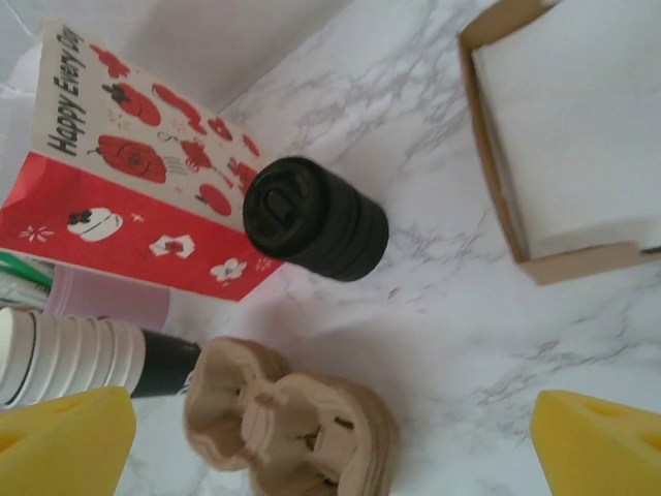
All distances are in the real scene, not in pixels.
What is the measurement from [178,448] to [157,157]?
36.0 cm

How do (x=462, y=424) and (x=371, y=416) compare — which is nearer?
(x=371, y=416)

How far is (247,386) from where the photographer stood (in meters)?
0.398

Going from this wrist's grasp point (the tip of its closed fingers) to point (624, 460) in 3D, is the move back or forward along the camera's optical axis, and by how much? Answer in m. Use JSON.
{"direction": "back", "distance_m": 0.027}

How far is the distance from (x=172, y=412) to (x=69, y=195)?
0.340 meters

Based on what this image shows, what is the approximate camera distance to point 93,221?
0.333 meters

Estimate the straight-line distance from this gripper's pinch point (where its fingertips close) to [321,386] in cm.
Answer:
20.8

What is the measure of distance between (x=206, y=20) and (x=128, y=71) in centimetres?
19.4

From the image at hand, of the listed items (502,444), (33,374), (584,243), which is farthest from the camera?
(33,374)

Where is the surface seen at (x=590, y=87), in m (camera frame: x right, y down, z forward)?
(0.176, -0.111, 0.273)

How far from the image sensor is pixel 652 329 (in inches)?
9.55

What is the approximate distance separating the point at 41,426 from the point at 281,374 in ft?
0.942

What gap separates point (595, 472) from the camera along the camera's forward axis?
0.073 meters

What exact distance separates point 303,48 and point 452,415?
0.498 m

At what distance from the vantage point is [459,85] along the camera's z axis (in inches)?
14.94

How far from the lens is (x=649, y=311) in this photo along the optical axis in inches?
9.66

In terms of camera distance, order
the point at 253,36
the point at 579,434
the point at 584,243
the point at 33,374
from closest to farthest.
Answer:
the point at 579,434 < the point at 584,243 < the point at 33,374 < the point at 253,36

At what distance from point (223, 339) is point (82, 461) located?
311 millimetres

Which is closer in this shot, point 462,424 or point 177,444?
point 462,424

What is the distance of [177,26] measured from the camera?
55.2cm

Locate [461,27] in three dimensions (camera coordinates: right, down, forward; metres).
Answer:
(0.128, -0.220, 0.396)

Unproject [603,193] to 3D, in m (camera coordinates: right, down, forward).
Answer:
(0.171, -0.036, 0.252)

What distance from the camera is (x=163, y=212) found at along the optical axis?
0.350 meters

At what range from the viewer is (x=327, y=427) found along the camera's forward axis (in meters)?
0.325

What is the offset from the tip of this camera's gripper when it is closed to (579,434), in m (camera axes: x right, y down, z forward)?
(0.047, -0.001, -0.016)

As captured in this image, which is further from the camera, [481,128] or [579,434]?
[481,128]

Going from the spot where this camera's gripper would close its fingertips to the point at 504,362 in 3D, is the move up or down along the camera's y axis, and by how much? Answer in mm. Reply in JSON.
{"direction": "down", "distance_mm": 43}
